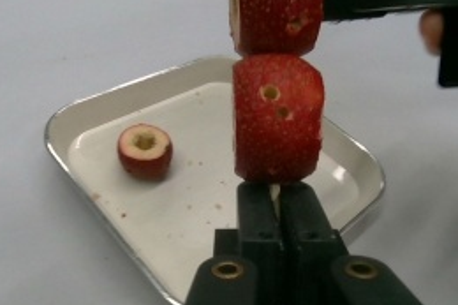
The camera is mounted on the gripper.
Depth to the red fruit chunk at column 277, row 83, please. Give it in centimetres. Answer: 8.4cm
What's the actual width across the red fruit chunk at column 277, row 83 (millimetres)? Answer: 19mm
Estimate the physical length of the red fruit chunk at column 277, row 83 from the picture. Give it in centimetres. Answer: 2.9cm
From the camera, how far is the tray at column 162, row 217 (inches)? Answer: 7.7in
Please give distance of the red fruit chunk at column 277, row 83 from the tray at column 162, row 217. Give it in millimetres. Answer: 126mm
